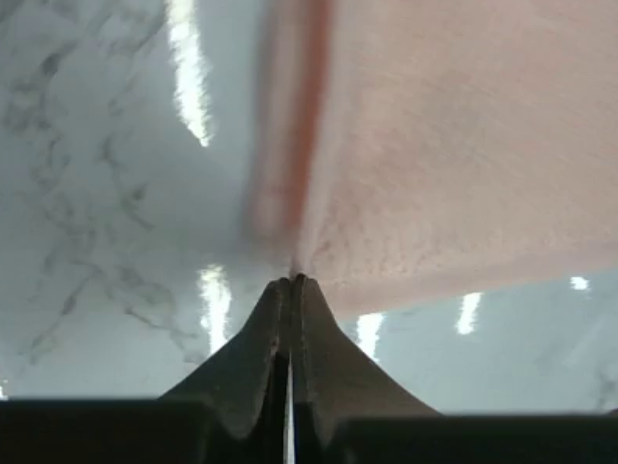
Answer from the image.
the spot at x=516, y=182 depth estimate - 8 inches
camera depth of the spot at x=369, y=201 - 7 inches
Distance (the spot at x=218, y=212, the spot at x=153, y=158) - 1 inch
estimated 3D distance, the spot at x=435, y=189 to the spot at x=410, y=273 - 1 inch
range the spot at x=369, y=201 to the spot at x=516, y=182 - 2 inches
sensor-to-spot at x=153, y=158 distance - 5 inches
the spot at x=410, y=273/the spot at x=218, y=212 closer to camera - the spot at x=218, y=212
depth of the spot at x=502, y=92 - 7 inches
